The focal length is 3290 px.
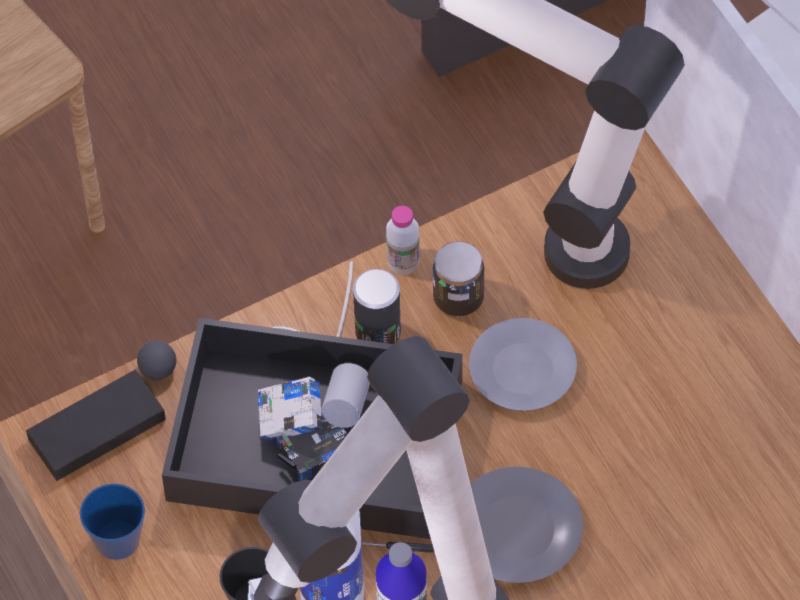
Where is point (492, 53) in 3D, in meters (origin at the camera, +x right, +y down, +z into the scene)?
(0.171, -0.455, 6.070)

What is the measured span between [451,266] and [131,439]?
1.700 feet

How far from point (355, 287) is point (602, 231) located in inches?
14.12

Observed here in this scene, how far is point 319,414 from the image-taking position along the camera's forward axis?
462.1 centimetres

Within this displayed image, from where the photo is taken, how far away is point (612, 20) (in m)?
6.11

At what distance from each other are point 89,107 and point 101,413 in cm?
145.7

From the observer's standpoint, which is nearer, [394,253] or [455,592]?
[455,592]

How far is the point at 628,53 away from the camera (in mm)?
4373

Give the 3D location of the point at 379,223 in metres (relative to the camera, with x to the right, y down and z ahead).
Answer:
(-0.037, -0.137, 5.875)

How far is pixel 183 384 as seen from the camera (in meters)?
4.63

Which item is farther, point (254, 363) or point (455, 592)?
point (254, 363)

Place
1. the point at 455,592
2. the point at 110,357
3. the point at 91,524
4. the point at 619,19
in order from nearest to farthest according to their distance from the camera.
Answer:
the point at 455,592, the point at 91,524, the point at 110,357, the point at 619,19

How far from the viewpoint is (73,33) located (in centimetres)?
611.0

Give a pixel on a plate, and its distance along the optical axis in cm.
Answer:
(526, 523), 458.8 cm

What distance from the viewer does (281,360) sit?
473.6 cm

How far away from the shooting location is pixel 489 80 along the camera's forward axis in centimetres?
603.8

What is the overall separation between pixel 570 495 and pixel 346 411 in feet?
1.10

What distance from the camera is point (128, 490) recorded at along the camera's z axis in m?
4.54
